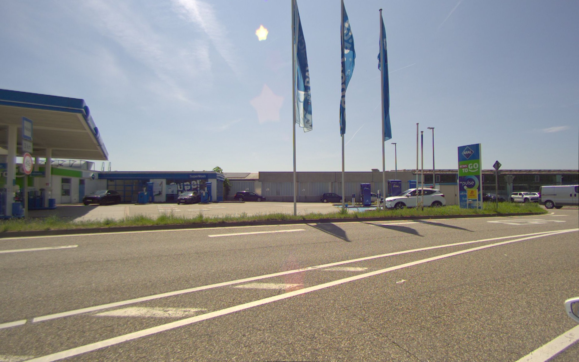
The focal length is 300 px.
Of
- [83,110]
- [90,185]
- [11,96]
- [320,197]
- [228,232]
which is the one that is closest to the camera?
[228,232]

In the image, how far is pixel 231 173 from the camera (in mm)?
48806

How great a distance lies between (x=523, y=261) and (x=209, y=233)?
7083 mm

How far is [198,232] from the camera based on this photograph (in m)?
7.91

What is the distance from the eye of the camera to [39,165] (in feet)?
95.6

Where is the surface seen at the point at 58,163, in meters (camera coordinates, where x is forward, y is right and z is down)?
(30.69, -24.06, -1.98)

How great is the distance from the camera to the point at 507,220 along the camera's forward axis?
12381 mm

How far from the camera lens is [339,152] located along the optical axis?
13518mm

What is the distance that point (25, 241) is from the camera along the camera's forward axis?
6646 mm

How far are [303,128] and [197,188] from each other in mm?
27802

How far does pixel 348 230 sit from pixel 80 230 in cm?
751

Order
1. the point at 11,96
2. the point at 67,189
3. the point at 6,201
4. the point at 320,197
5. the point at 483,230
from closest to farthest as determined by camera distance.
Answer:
the point at 483,230 < the point at 11,96 < the point at 6,201 < the point at 67,189 < the point at 320,197

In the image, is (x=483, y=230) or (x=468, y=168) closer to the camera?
(x=483, y=230)

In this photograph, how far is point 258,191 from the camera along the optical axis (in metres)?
46.8

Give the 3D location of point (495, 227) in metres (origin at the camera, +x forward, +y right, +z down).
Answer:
(10.17, 6.96, 1.45)

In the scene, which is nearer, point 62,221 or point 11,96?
point 62,221

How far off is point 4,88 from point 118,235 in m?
11.1

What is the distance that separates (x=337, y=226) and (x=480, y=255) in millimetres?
4355

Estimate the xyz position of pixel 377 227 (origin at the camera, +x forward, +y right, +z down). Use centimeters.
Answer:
(967, 279, 137)

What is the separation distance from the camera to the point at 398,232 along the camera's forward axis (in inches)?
343

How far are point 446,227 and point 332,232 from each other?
411cm

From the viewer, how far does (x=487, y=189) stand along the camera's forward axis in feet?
159
